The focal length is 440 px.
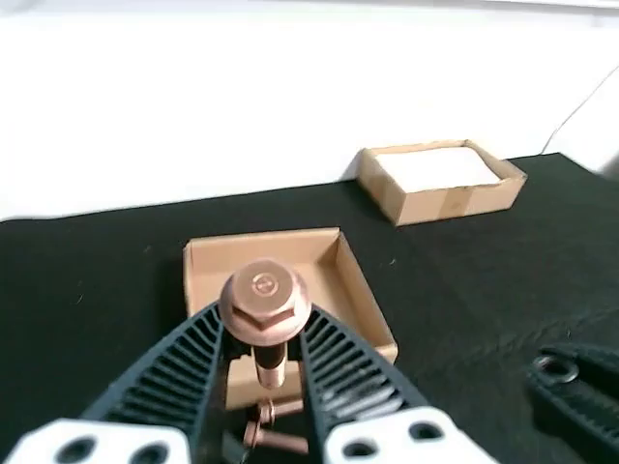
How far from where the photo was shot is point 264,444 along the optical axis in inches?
12.27

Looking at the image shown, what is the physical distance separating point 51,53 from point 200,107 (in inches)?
5.29

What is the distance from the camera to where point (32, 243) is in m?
0.425

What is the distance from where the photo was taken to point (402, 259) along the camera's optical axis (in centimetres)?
48.4

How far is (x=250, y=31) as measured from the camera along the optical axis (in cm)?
42.0

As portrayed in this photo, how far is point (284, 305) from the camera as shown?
10.0cm

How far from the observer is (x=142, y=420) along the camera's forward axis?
7.9cm

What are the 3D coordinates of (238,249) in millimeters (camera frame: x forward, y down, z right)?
(420, 24, -58)

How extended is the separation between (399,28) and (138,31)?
271 mm

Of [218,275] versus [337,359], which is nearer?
[337,359]

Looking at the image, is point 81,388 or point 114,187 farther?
point 114,187

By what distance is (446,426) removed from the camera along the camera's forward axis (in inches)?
2.94

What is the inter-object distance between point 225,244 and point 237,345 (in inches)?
12.08

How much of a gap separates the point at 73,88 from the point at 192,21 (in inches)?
4.76

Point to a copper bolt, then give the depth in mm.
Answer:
(263,303), 101 mm

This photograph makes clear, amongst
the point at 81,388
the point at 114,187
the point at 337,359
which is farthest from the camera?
the point at 114,187

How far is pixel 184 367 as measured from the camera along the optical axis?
92 millimetres

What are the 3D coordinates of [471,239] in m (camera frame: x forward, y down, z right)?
(0.531, 0.018, 0.208)
